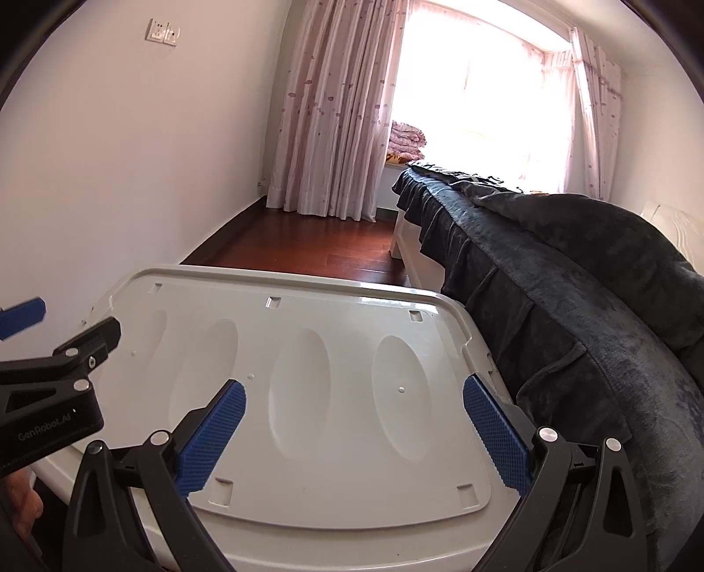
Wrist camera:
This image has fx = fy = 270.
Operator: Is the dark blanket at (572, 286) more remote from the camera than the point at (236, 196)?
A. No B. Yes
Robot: A
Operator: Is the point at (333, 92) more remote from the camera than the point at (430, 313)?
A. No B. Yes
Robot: B
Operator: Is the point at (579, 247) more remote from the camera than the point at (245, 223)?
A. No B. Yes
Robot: A
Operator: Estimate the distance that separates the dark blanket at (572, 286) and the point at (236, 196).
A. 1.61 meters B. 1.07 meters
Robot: A
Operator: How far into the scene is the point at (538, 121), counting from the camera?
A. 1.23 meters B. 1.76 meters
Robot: B
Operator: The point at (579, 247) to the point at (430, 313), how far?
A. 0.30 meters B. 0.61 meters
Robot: A
